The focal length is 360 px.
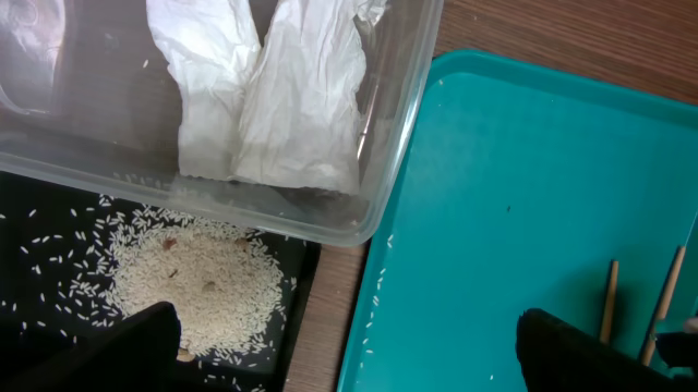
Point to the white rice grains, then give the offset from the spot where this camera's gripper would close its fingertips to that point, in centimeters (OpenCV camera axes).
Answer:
[197,284], offset (-12.5, 3.9, 19.8)

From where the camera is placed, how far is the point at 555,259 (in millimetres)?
313

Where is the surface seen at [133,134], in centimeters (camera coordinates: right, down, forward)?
(-16.8, -4.9, 27.2)

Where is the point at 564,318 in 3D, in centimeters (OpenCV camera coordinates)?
(19.7, 11.1, 32.2)

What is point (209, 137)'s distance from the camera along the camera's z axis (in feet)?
0.856

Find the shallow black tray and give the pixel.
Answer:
[297,261]

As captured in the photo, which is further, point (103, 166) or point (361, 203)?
point (103, 166)

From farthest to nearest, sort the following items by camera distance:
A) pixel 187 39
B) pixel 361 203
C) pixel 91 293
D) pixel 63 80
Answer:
pixel 91 293, pixel 63 80, pixel 187 39, pixel 361 203

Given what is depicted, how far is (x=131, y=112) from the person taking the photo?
270 mm

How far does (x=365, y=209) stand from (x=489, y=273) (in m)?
0.170

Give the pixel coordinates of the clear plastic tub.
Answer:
(404, 121)

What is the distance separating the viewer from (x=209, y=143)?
0.856ft

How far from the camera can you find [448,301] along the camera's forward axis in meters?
0.313

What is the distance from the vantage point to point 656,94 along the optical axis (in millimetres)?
301

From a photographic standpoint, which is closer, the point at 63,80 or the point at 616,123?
the point at 63,80

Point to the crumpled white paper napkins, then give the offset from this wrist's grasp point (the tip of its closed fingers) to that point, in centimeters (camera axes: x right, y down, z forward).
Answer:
[296,99], offset (-3.6, -10.1, 14.9)

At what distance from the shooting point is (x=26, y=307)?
290mm

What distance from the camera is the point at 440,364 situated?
32.1cm

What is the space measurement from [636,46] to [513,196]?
0.529 feet

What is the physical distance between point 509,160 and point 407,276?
0.131 meters

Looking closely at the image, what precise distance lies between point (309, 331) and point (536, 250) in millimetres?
212
